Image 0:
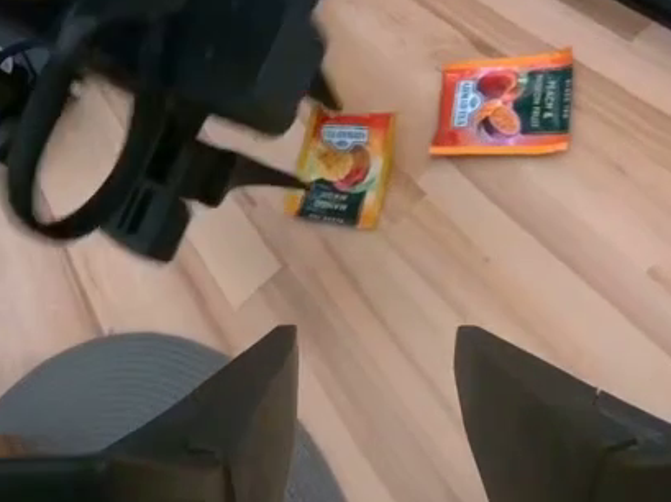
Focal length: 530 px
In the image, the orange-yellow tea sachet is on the right.
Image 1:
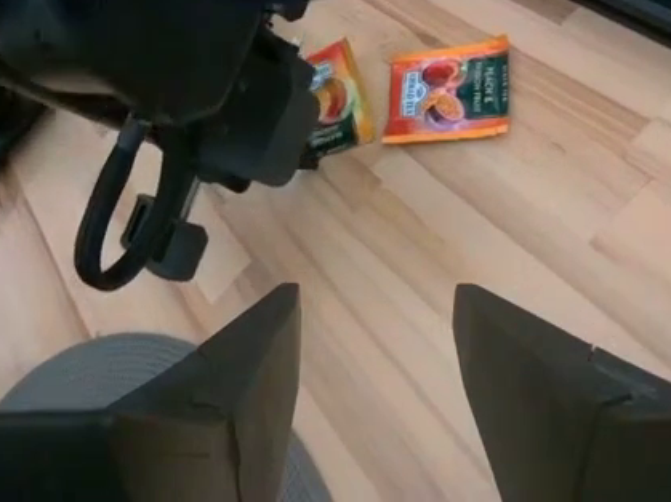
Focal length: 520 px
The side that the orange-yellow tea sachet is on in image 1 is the right.
